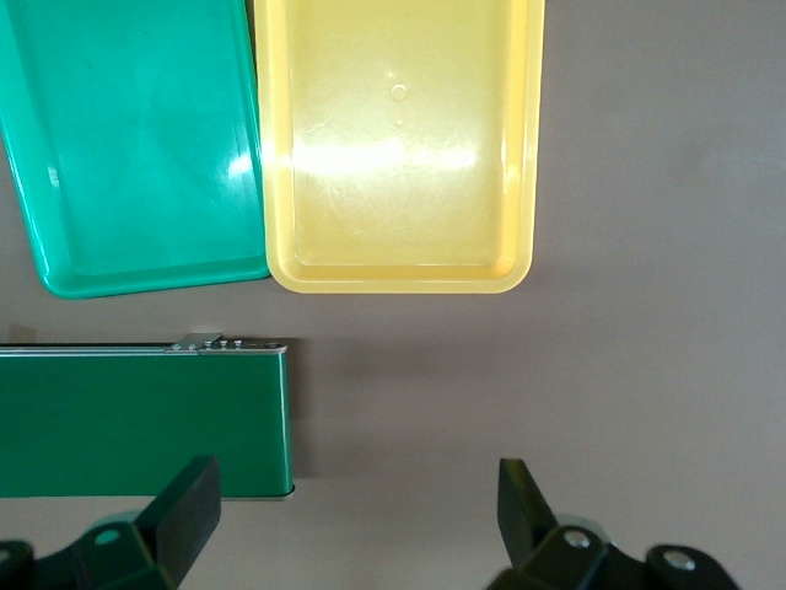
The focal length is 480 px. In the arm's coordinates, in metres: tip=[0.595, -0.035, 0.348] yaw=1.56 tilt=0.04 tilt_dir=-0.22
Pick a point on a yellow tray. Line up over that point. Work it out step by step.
Yellow tray: pixel (399, 105)
Going straight down, the gripper lands at: (386, 301)
Gap right in the image ≈ 0.016 m
Gap up in the image ≈ 0.198 m
Image right, in the arm's axes = (cos(yaw), sin(yaw)) = (cos(1.56), sin(1.56)) = (0.011, 1.000)
Image up, in the arm's axes = (-sin(yaw), cos(yaw)) = (-1.000, 0.011)
Move = gap right × image right + gap up × image up = 0.016 × (0.011, 1.000) + 0.198 × (-1.000, 0.011) = (-0.198, 0.018) m
Target = tip + move = (0.595, -0.035) + (-0.198, 0.018) = (0.397, -0.017) m
Distance to move = √((-0.198)² + 0.018²) = 0.199 m
Lined up already (within 0.02 m)? 0.199 ≥ 0.02, so no
